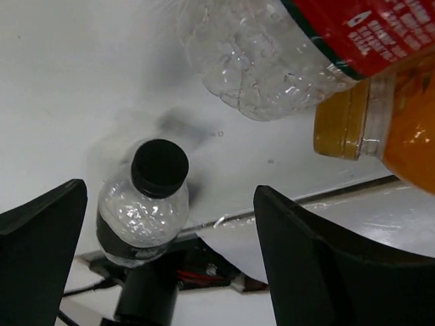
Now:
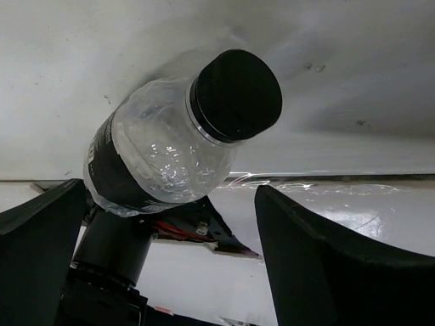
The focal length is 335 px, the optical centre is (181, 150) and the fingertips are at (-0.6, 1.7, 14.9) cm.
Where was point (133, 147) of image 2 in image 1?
[111, 214]
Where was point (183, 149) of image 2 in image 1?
[138, 209]
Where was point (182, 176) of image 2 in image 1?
[144, 227]
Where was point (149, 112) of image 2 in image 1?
[115, 189]
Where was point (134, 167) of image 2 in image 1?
[115, 228]
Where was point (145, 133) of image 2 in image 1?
[115, 204]
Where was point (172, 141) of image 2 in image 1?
[129, 205]
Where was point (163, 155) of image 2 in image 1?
[127, 215]
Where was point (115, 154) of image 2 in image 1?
[103, 221]
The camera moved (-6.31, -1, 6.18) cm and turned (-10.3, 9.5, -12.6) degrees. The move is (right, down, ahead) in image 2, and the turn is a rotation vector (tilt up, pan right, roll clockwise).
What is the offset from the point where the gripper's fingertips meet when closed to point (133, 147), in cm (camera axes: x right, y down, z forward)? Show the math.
Match in image 1: (111, 214)
Lens distortion: small
Corrected for the turn = (111, 214) rotated by (10.3, -9.5, 12.6) degrees = (46, 131)
Disparity in x = 46 - 133 = -87 px
Pixels from centre = 46 - 181 = -135 px
Depth = (focal length * move right - pixels from centre * move ahead) / disparity = (335 * (-6.31) - (-135) * 6.18) / (-87) = (-2113.85 - (-834.3)) / (-87) = -1279.55 / (-87) = 14.7 cm
Right of the camera = (x - centre x) * depth / focal length = (133 - 181) * 14.7 / 335 = -2.1 cm
Down from the camera = (y - centre y) * depth / focal length = (147 - 150) * 14.7 / 335 = -0.1 cm
Offset = (right, down, depth) - fingertips = (-2.1, -0.1, 14.7) - (-0.6, 1.7, 14.9) = (-1.5, -1.8, -0.2) cm
Between the fingers? maybe
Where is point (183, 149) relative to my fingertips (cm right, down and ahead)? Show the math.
Match in image 1: (138, 209)
Lens distortion: small
Corrected for the turn = (138, 209) rotated by (10.3, -9.5, 12.6) degrees = (75, 132)
Disparity in x = 75 - 183 = -108 px
Pixels from centre = 75 - 181 = -106 px
Depth = (focal length * move right - pixels from centre * move ahead) / disparity = (335 * (-6.31) - (-106) * 6.18) / (-108) = (-2113.85 - (-655.08)) / (-108) = -1458.77 / (-108) = 13.5 cm
Right of the camera = (x - centre x) * depth / focal length = (183 - 181) * 13.5 / 335 = 0.1 cm
Down from the camera = (y - centre y) * depth / focal length = (149 - 150) * 13.5 / 335 = 0.0 cm
Offset = (right, down, depth) - fingertips = (0.1, 0.0, 13.5) - (-0.6, 1.7, 14.9) = (0.7, -1.7, -1.4) cm
Between the fingers? no
